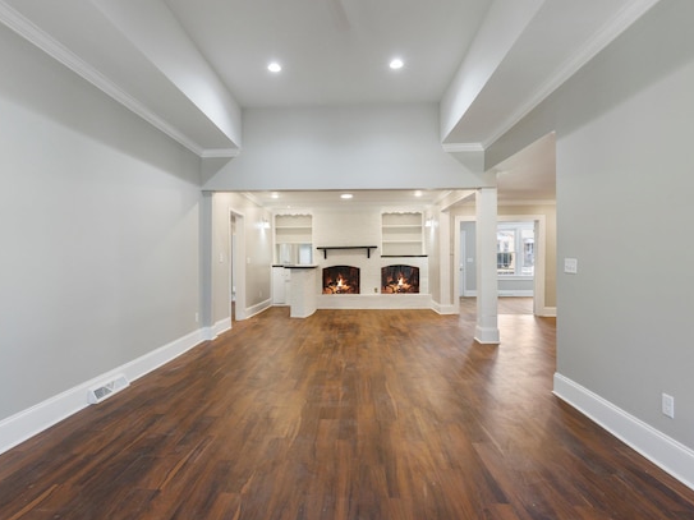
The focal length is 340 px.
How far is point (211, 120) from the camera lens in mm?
3620

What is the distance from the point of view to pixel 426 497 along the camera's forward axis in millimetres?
1649

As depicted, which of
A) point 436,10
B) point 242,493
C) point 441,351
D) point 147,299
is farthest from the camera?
point 441,351

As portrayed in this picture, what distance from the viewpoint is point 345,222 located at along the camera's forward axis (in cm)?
892

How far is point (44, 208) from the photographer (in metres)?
2.23

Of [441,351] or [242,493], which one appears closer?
[242,493]

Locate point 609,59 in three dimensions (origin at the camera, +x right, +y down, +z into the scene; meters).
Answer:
(1.73, -1.33, 2.36)

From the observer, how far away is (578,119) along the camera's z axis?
8.90ft

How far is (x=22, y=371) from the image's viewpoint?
2059 millimetres

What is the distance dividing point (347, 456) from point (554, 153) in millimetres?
3824

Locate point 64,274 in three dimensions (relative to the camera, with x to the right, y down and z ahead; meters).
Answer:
(-2.09, 0.11, 2.39)

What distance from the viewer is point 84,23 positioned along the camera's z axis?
207 cm

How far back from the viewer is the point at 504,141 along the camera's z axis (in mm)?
4071

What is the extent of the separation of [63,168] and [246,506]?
2577mm

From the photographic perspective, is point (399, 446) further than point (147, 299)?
No

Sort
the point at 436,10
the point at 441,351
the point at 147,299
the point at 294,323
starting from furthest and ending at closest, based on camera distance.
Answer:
the point at 294,323 > the point at 441,351 > the point at 147,299 > the point at 436,10

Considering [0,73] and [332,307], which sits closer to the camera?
[0,73]

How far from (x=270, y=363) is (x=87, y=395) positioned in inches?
67.4

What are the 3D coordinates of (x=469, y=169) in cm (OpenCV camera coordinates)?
(164, -122, 469)

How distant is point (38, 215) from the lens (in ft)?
7.19

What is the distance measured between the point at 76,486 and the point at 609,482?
108 inches

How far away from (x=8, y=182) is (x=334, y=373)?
9.72ft

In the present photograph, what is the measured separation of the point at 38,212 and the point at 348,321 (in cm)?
517
